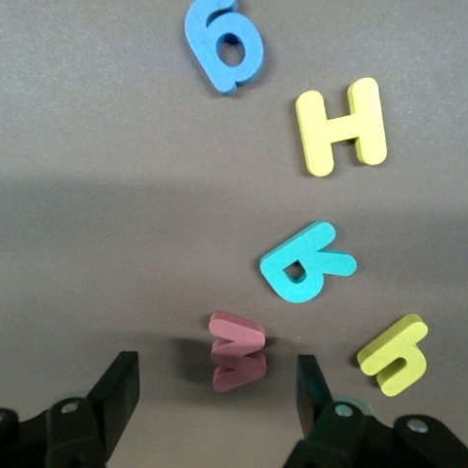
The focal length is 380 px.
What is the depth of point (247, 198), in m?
0.157
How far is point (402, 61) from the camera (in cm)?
14.2
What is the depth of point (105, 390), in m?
0.123
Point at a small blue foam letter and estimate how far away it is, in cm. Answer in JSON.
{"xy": [213, 23], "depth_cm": 13.5}
